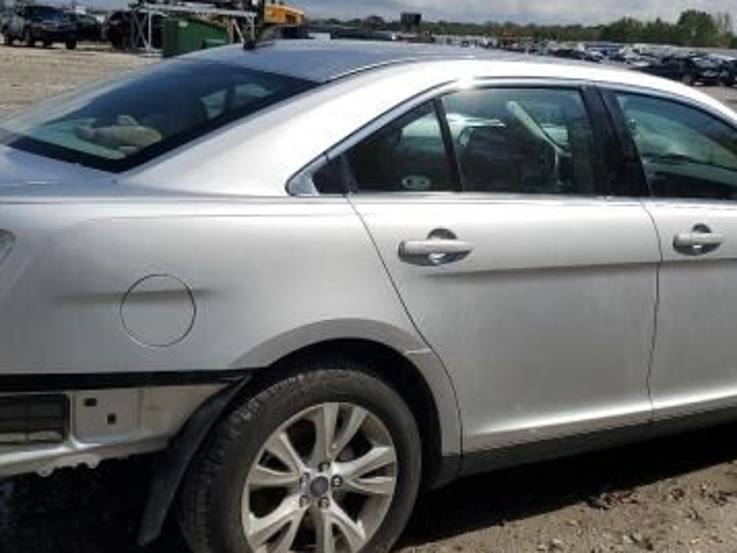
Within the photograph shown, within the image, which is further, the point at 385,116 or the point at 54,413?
the point at 385,116

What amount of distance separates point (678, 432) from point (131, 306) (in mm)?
2328

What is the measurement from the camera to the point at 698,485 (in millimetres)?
4859

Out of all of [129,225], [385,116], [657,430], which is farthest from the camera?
[657,430]

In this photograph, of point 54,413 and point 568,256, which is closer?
point 54,413

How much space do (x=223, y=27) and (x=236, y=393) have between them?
38517mm

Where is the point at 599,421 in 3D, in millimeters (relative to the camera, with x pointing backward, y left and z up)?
(-4223, -828, -521)

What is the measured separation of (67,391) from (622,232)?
6.65ft

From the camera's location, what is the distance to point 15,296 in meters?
3.04

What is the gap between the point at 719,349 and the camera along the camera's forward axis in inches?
179

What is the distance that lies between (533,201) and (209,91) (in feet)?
3.72

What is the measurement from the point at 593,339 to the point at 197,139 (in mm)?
1548

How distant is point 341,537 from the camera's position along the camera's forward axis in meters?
3.69

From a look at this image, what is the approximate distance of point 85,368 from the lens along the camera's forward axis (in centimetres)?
314

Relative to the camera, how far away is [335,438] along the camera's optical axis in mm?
3586

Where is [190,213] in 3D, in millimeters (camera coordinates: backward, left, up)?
(-3265, 484, 171)

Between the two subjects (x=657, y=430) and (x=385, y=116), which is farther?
(x=657, y=430)

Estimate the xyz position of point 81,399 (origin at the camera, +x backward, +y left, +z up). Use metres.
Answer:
(-3.19, 0.77, -0.33)

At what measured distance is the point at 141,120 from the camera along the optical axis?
3.84 meters

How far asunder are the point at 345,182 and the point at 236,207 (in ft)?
1.36

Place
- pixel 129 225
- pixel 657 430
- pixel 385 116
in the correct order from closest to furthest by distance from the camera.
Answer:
pixel 129 225 < pixel 385 116 < pixel 657 430

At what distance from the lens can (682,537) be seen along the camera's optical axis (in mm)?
4350

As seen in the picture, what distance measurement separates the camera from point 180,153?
138 inches
